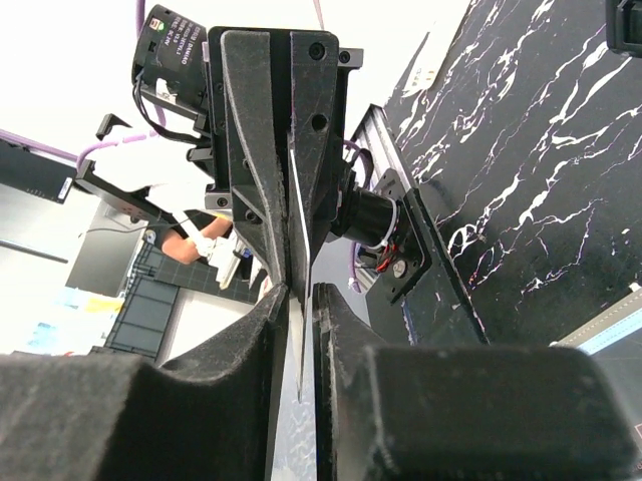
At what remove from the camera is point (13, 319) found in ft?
7.787

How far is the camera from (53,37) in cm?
59.9

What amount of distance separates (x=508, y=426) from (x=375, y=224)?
41.6 centimetres

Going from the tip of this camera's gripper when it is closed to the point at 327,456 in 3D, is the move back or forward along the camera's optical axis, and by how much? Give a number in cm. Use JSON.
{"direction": "back", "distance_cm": 7.8}

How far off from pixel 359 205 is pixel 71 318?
264.3 centimetres

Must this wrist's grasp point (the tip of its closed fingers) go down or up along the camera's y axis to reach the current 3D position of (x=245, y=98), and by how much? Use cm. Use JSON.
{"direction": "up", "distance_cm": 8.2}

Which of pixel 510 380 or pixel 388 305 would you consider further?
pixel 388 305

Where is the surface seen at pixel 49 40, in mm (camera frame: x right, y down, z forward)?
(-420, -314, 602)

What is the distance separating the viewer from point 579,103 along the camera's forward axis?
279mm

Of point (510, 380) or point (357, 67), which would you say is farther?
point (357, 67)

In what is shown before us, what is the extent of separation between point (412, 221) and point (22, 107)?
0.698 m

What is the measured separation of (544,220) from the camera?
0.898 ft

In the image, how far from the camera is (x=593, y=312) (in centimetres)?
22.1

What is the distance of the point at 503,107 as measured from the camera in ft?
1.175

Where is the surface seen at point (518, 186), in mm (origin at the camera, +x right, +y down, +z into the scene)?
(154, -45, 308)

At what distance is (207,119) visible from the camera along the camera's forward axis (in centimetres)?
28.3

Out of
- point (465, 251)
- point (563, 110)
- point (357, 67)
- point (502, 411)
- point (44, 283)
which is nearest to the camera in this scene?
point (502, 411)

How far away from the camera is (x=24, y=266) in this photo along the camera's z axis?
8.258ft

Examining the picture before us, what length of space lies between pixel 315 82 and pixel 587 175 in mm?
193

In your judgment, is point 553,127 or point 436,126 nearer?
point 553,127

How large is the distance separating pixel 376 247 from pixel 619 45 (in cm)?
28.6

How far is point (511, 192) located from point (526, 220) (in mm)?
34

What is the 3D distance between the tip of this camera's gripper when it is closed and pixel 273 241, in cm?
2.6

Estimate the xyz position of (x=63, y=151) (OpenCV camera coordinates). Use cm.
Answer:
(-47.2, -16.9, 71.5)

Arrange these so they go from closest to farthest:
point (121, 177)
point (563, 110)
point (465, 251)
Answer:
1. point (563, 110)
2. point (465, 251)
3. point (121, 177)

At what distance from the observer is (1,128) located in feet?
2.284

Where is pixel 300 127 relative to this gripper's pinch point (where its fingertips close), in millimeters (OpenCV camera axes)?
(-2, -69, 29)
